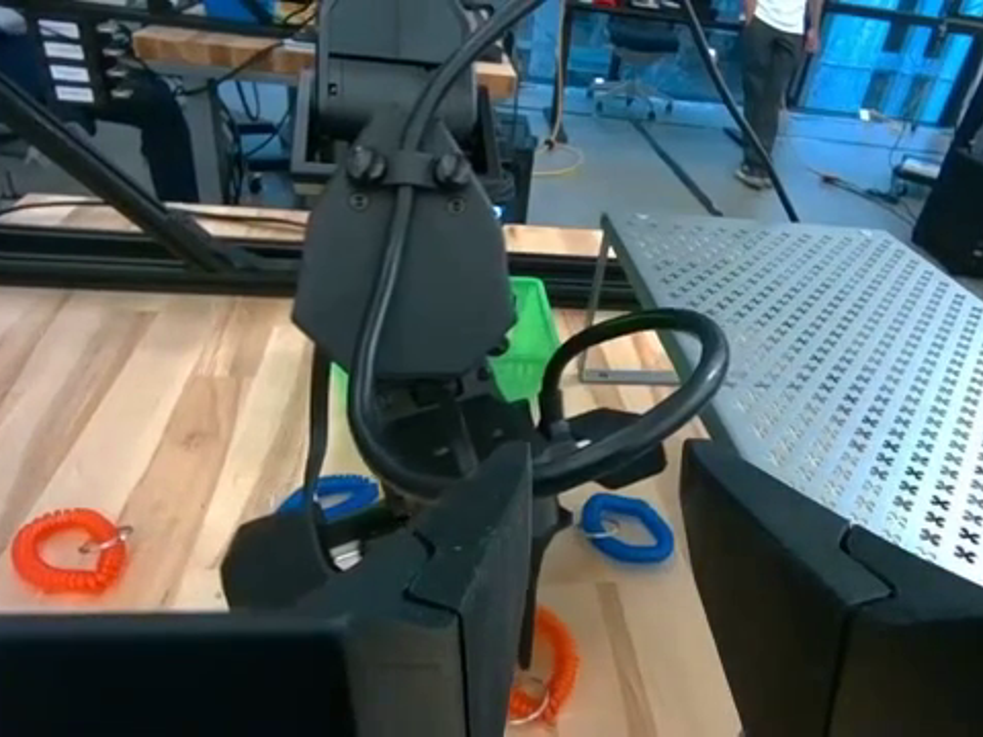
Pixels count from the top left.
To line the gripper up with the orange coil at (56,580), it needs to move 247 mm left.
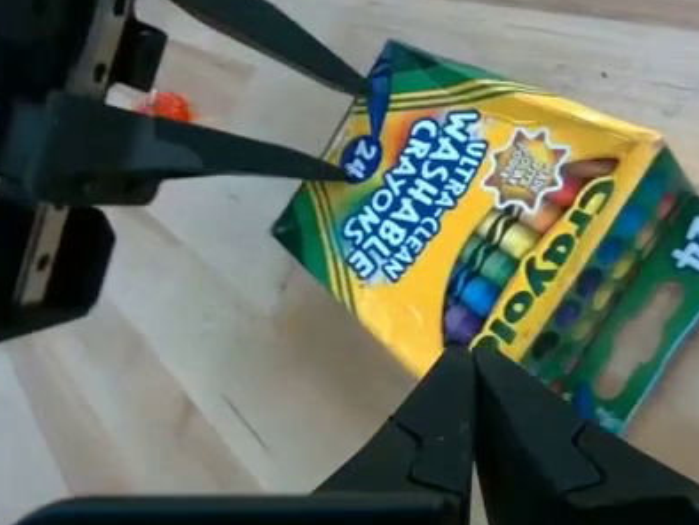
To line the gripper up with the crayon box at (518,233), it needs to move 11 mm right.
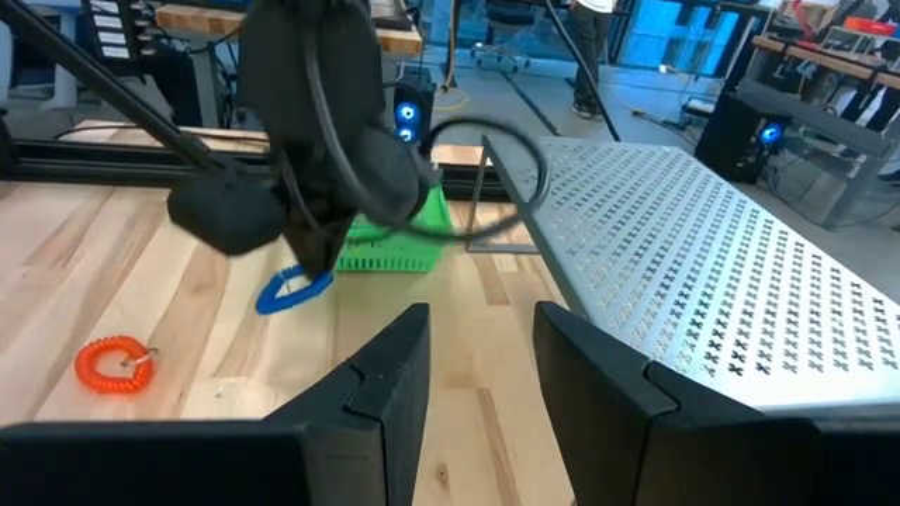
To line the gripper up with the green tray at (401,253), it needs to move 57 mm left.
